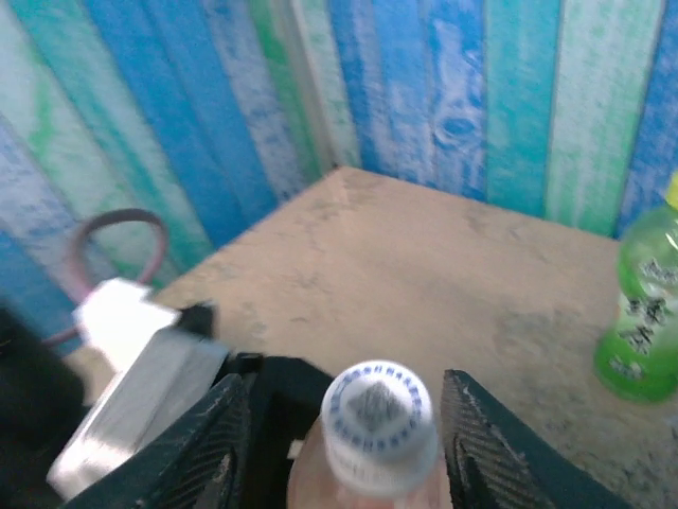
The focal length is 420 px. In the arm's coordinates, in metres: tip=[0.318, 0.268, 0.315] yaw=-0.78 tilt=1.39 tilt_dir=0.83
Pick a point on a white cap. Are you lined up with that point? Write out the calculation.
White cap: pixel (377, 419)
Where the gripper would land if lowered straight down: (353, 413)
Error right in the image ≈ 0.006 m
Error up in the image ≈ -0.001 m
Image right, in the arm's axes = (cos(yaw), sin(yaw)) = (cos(-0.78), sin(-0.78)) = (0.711, -0.703)
Image up, in the arm's axes = (-sin(yaw), cos(yaw)) = (0.703, 0.711)
Move = error right × image right + error up × image up = 0.006 × (0.711, -0.703) + (-0.001) × (0.703, 0.711) = (0.004, -0.005) m
New position = tip + move = (0.318, 0.268) + (0.004, -0.005) = (0.322, 0.263) m
Distance to move = √(0.004² + (-0.005)²) = 0.006 m
Lined up (within 0.02 m)? 0.006 < 0.02, so yes
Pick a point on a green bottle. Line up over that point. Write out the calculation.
Green bottle: pixel (637, 354)
Where the gripper would land if lowered straight down: (353, 413)
Error right in the image ≈ 0.190 m
Error up in the image ≈ 0.159 m
Image right, in the arm's axes = (cos(yaw), sin(yaw)) = (cos(-0.78), sin(-0.78)) = (0.711, -0.703)
Image up, in the arm's axes = (-sin(yaw), cos(yaw)) = (0.703, 0.711)
Move = error right × image right + error up × image up = 0.190 × (0.711, -0.703) + 0.159 × (0.703, 0.711) = (0.247, -0.021) m
New position = tip + move = (0.318, 0.268) + (0.247, -0.021) = (0.565, 0.247) m
Distance to move = √(0.247² + (-0.021)²) = 0.248 m
Already lined up (within 0.02 m)? 0.248 ≥ 0.02, so no
